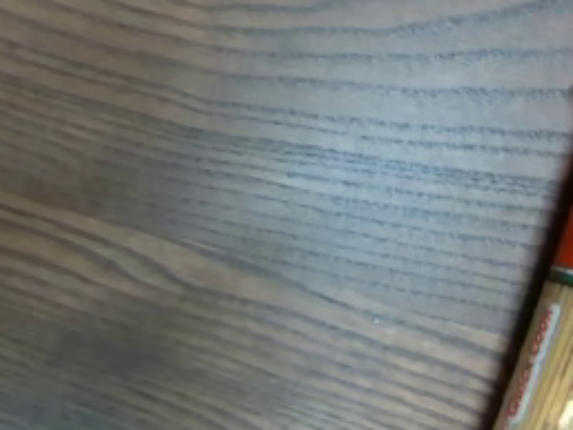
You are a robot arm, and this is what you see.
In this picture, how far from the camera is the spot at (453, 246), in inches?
It's about 10.7 inches away.
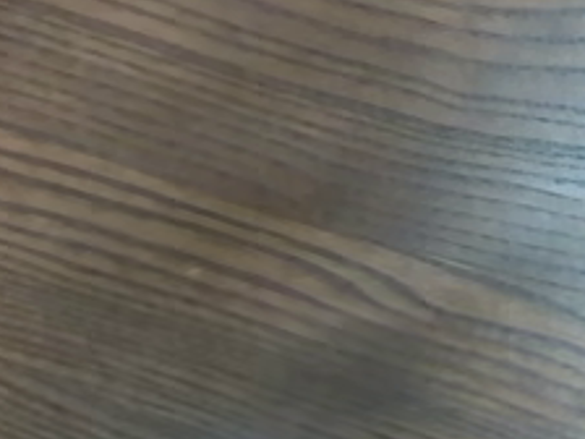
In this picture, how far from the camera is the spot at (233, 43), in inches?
It's about 10.5 inches away.
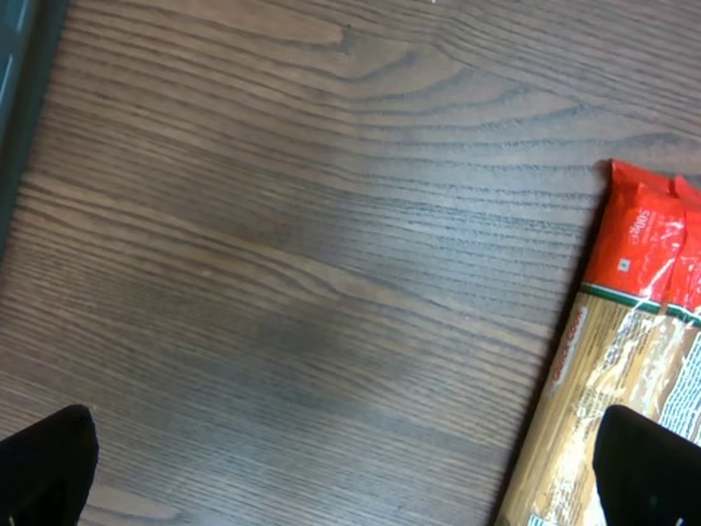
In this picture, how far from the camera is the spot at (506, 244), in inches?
It's about 10.3 inches away.
